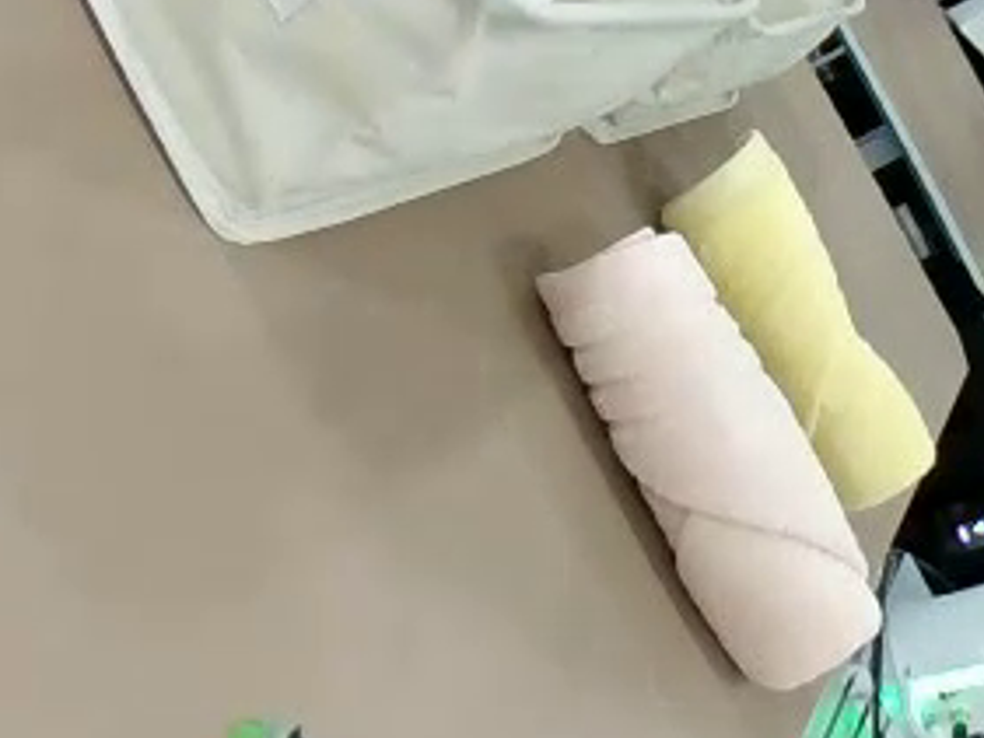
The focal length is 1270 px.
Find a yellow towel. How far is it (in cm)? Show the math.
Location: (754, 232)
Opposite edges: (713, 177), (908, 484)
Apparent span = sqrt((908 - 713)**2 + (484 - 177)**2) = 364 px
Real span ~ 20.9 cm
Distance from the camera = focal length * real span / apparent span = 1270 * 20.9 / 364 = 72.9 cm
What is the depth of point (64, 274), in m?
0.348
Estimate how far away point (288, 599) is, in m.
0.371
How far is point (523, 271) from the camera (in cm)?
57.3
